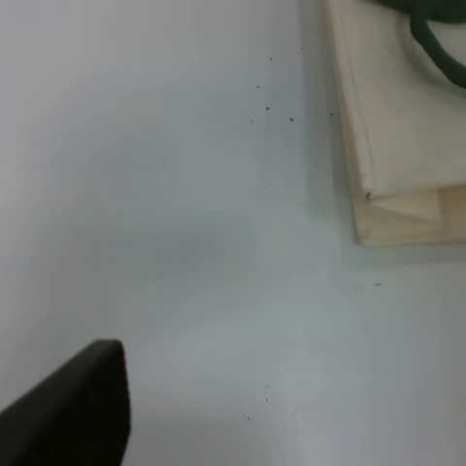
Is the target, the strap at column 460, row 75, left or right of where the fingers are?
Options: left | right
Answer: right
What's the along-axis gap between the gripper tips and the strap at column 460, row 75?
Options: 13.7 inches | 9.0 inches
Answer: 13.7 inches
